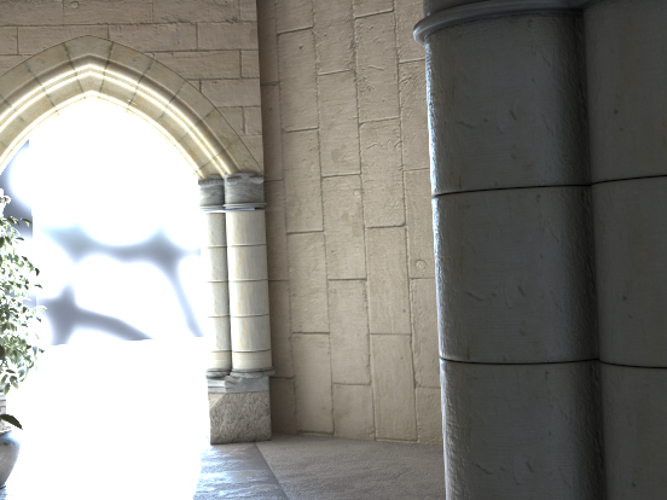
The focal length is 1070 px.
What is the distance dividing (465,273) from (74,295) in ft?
24.8

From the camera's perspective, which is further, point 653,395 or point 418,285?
point 418,285

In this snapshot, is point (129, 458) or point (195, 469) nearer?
point (195, 469)

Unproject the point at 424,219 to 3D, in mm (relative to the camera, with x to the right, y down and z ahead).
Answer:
(561, -190, 6622)

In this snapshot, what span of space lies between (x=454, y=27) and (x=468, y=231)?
0.28 m

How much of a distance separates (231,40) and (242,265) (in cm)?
148

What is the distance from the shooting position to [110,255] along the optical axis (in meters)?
8.69

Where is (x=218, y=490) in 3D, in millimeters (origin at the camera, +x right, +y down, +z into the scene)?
(-602, 1256, 5566)

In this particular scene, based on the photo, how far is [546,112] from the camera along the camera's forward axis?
55.6 inches

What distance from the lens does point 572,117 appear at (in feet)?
4.67

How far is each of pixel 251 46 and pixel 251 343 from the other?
196 centimetres

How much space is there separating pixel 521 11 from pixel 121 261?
24.9 feet

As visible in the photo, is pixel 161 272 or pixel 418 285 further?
pixel 161 272

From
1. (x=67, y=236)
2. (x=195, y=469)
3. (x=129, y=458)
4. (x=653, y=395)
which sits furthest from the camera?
(x=67, y=236)

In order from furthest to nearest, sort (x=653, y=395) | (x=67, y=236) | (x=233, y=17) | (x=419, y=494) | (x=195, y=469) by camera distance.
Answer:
(x=67, y=236)
(x=233, y=17)
(x=195, y=469)
(x=419, y=494)
(x=653, y=395)

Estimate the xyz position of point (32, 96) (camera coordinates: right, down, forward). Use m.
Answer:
(-1.95, -0.99, 6.85)

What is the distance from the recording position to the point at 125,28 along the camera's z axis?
690 cm

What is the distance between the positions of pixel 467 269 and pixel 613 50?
342 millimetres

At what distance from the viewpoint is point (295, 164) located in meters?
7.17

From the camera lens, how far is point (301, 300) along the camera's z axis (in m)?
7.16

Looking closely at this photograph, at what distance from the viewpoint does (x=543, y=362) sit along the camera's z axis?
1429mm

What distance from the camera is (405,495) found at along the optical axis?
17.4 ft

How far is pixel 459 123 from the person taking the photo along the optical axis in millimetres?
1455
